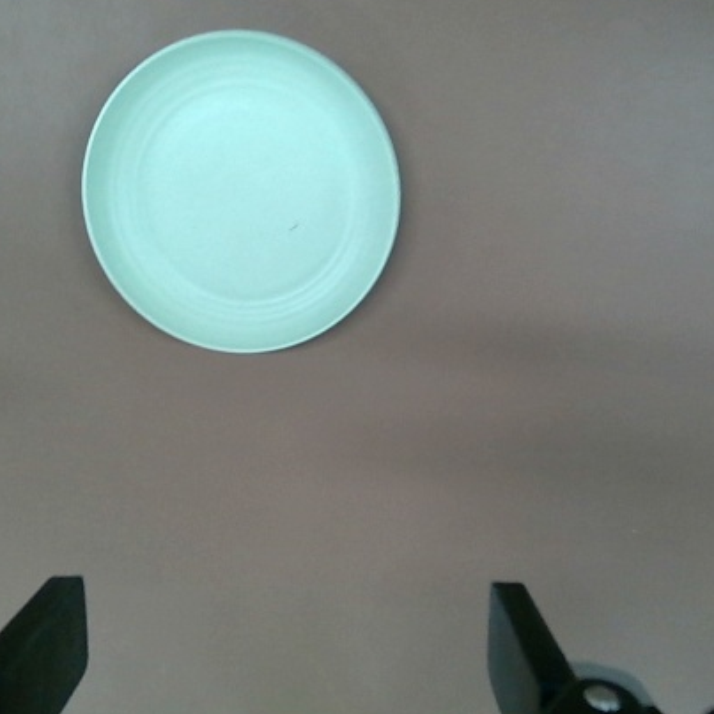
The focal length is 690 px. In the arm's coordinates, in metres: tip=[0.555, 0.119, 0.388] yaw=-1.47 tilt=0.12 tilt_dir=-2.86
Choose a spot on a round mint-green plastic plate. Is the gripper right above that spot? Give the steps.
Round mint-green plastic plate: pixel (241, 192)
Where the gripper would land: (310, 312)
Error right in the picture ≈ -0.049 m
Error up in the picture ≈ 0.089 m
Picture right, in the arm's axes = (cos(yaw), sin(yaw)) = (cos(-1.47), sin(-1.47)) = (0.101, -0.995)
Picture up, in the arm's axes = (-sin(yaw), cos(yaw)) = (0.995, 0.101)
Move = error right * picture right + error up * picture up = -0.049 * (0.101, -0.995) + 0.089 * (0.995, 0.101) = (0.084, 0.058) m
Goal = tip + move = (0.555, 0.119) + (0.084, 0.058) = (0.639, 0.177) m
Length of the move = sqrt(0.084^2 + 0.058^2) = 0.102 m
Lined up (within 0.02 m)? 0.102 >= 0.02, so no
